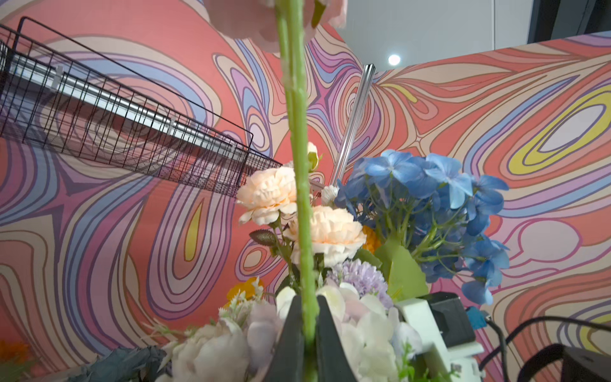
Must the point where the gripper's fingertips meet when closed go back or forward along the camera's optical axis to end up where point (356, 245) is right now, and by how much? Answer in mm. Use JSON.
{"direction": "forward", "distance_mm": 95}

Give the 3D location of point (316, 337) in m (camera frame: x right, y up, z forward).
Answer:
(0.003, -0.046, 0.071)

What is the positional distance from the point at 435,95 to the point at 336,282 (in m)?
0.722

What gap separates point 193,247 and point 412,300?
520mm

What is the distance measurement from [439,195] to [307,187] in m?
0.167

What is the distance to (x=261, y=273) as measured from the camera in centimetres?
70.4

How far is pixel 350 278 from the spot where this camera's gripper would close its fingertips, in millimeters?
92

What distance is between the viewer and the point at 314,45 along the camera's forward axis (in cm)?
69.2

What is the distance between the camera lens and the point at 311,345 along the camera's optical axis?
0.073 m

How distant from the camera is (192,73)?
1.540ft

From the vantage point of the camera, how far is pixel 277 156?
66.4 cm

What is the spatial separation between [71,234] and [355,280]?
1.646ft

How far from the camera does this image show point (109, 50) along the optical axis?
14.70 inches

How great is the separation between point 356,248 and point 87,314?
54.4 cm

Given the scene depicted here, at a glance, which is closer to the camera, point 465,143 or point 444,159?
point 444,159

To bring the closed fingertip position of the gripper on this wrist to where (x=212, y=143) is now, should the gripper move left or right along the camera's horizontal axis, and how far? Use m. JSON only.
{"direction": "left", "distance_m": 0.212}

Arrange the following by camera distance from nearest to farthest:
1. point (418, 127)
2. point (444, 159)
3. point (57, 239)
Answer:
point (444, 159) < point (57, 239) < point (418, 127)

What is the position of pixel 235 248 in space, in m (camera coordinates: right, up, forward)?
(-0.209, -0.164, 0.620)

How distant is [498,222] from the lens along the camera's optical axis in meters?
0.522

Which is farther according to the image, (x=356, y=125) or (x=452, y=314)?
(x=356, y=125)

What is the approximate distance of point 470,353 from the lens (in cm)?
14.7

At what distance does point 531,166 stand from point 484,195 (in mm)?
482

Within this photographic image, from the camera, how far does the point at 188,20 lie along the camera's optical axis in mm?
449

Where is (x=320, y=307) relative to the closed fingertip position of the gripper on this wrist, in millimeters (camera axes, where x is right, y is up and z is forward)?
(6, 7, -10)

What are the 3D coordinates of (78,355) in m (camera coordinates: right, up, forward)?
(-0.438, -0.299, 0.407)

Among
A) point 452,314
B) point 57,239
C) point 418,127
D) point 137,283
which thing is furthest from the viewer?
point 418,127

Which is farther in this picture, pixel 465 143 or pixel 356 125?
pixel 356 125
